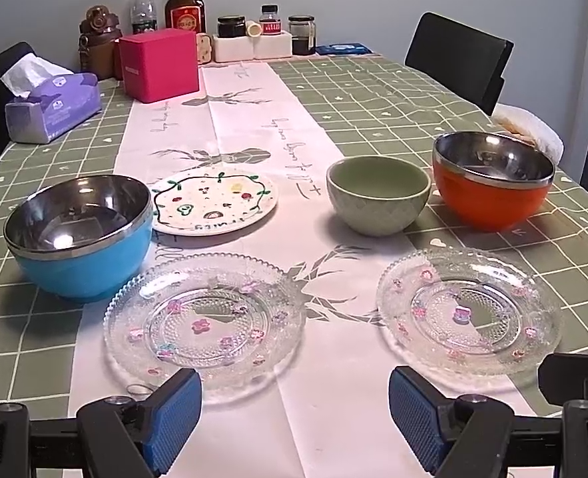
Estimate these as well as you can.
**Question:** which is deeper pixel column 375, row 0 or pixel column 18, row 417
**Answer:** pixel column 375, row 0

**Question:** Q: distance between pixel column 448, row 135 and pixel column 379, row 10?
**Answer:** 90.3cm

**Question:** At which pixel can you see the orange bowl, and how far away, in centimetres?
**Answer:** column 493, row 181, 42.2cm

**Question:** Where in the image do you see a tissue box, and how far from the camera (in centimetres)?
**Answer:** column 53, row 108, 71.5cm

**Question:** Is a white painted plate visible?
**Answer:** yes

